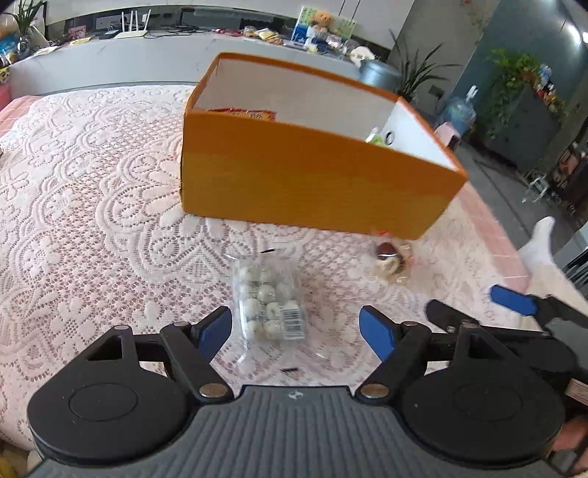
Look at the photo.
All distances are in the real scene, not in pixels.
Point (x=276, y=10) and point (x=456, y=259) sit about 1.82 m from each other.
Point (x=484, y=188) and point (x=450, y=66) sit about 1.09 m from each other.
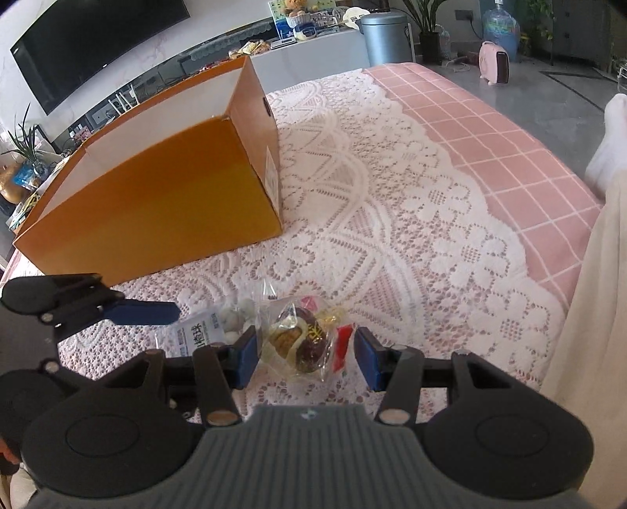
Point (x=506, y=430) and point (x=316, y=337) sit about 0.08 m from each other.
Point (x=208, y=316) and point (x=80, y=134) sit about 2.26 m from each other.
